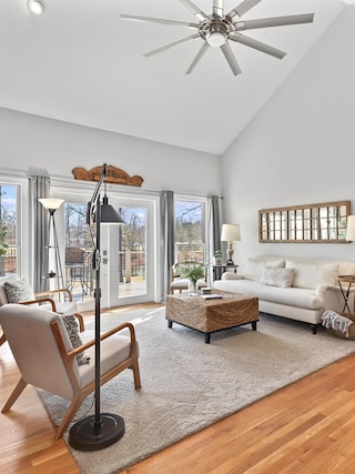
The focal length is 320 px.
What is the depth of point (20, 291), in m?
3.546
